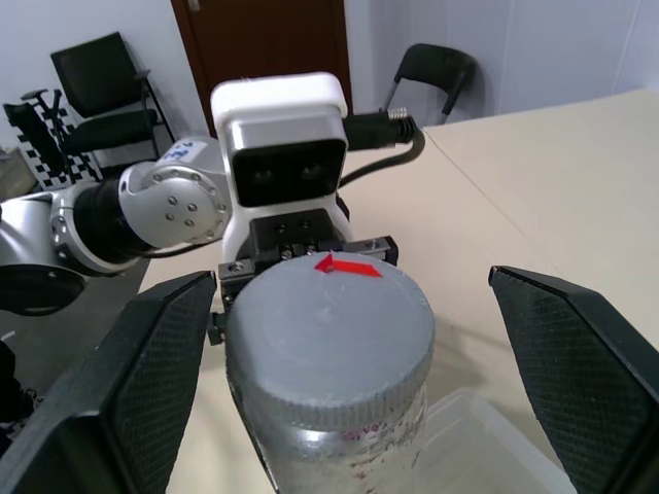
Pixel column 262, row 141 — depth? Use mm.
137 mm

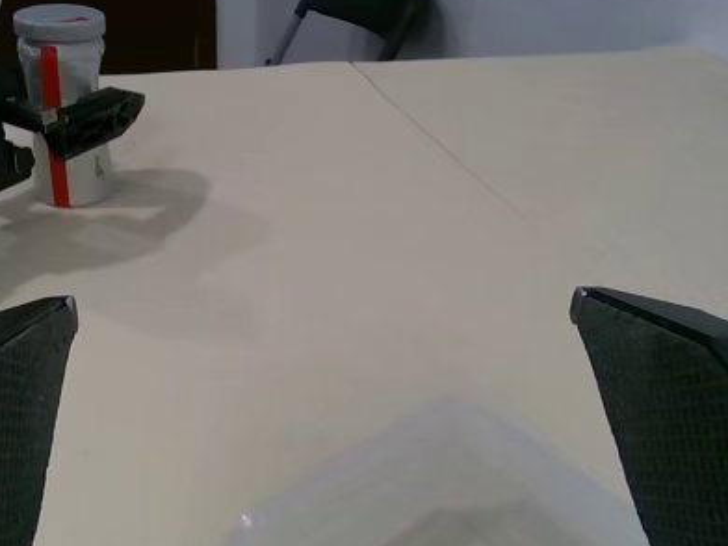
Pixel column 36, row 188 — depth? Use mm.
449 mm

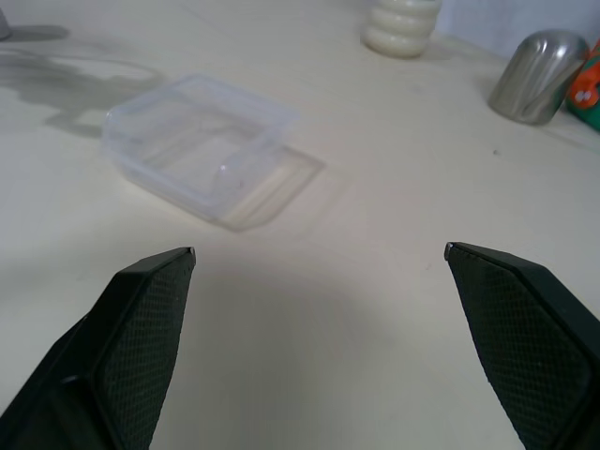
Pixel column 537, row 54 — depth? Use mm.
412 mm

